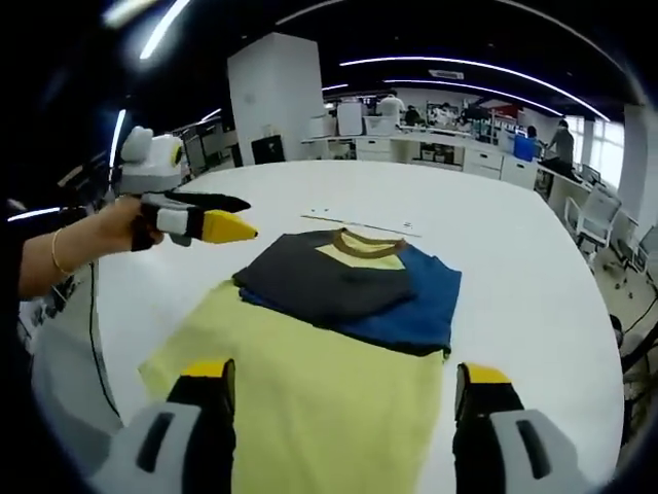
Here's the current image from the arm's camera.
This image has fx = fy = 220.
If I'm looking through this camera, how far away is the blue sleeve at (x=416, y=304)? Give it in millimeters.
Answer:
259 mm
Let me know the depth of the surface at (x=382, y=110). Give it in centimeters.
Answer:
343.9 cm
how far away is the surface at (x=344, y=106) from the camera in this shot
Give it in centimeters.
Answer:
193.8 cm
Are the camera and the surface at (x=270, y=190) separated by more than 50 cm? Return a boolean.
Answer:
true
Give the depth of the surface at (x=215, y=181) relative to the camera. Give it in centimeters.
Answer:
113.0 cm
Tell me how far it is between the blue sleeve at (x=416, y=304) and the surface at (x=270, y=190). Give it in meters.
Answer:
0.662 m
